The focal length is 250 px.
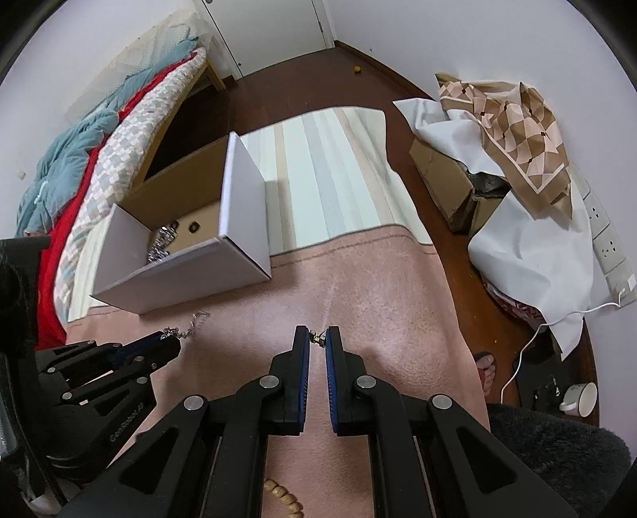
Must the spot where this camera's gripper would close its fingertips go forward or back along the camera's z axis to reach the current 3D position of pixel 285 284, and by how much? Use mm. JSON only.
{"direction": "forward", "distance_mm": 69}

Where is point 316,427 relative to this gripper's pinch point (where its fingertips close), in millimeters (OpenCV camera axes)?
(-1, 74, 19)

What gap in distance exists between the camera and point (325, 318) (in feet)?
0.587

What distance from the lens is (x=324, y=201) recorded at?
223 millimetres

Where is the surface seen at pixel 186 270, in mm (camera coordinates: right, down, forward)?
(-95, 0, 162)

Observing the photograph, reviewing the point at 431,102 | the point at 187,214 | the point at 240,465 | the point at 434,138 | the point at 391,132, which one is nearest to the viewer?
the point at 240,465

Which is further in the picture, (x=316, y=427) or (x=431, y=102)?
(x=431, y=102)

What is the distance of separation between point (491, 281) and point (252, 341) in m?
0.548

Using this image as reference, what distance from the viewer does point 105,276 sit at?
190mm

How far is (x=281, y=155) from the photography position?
26.7 cm

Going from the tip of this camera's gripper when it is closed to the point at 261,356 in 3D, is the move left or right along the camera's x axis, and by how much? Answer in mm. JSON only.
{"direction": "left", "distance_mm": 44}

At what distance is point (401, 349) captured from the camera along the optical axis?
0.157 meters

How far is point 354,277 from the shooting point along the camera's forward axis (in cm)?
18.6

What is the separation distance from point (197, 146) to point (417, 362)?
5.030ft

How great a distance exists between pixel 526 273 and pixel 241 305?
1.777 feet

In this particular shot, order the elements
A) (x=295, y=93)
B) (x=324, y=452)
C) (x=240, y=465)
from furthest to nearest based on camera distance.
(x=295, y=93) → (x=324, y=452) → (x=240, y=465)

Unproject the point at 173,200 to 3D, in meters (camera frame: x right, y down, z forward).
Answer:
(-0.166, -0.081, 0.243)

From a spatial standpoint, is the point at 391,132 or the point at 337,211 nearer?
the point at 337,211

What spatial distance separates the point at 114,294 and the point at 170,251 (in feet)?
0.305

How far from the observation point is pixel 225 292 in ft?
0.687

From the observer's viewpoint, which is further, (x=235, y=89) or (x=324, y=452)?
(x=235, y=89)

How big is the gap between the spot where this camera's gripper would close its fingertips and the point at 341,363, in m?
0.045

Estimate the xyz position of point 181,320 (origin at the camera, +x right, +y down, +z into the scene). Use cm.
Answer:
(-13.1, 4.9, 21.0)

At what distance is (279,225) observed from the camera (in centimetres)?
22.4

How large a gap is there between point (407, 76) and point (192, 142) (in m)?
1.305

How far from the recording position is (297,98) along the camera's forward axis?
1163 millimetres

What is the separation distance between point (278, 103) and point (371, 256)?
4.630 feet
